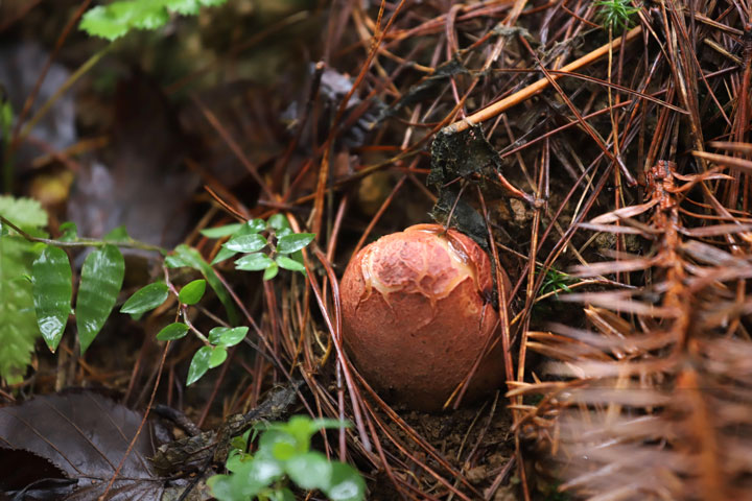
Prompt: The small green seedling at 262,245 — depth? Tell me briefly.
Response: Roughly 20.2 cm.

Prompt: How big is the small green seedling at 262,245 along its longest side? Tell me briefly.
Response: About 3.3 cm.

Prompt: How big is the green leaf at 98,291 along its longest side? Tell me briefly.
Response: 3.5 cm end to end.

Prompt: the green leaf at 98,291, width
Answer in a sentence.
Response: It measures about 1.2 cm.

